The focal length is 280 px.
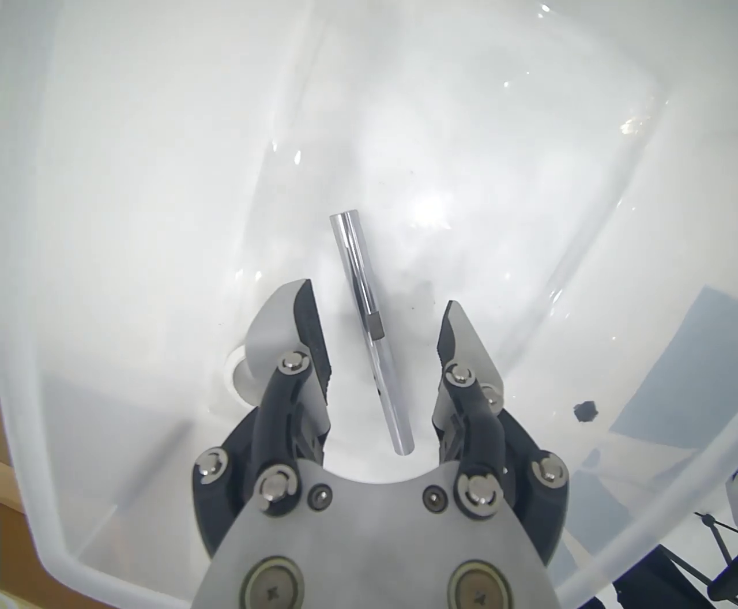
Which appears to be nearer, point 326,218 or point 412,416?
point 326,218

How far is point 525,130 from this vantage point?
0.123 metres

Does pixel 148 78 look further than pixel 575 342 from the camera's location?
No

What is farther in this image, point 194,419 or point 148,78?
point 194,419

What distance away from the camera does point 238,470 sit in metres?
0.070

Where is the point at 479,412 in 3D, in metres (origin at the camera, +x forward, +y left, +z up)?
(0.077, -0.034, -0.030)

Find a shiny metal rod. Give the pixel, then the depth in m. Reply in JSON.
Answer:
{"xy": [373, 330], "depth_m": 0.147}

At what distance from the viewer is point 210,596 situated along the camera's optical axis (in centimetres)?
4.5

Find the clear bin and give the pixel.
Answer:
(114, 202)

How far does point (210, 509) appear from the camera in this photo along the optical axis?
0.201 ft

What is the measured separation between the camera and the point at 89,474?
207 millimetres

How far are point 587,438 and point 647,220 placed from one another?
146mm

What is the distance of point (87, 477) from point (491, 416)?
313 millimetres

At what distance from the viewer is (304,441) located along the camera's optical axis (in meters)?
0.078

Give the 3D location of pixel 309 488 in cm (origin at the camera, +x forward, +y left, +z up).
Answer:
(6.1, 1.1, -4.1)

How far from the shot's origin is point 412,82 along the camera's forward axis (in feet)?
0.388

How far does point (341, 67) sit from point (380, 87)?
0.019 meters

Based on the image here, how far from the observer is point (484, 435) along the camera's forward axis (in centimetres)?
7.0

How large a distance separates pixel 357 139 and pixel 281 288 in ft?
0.256
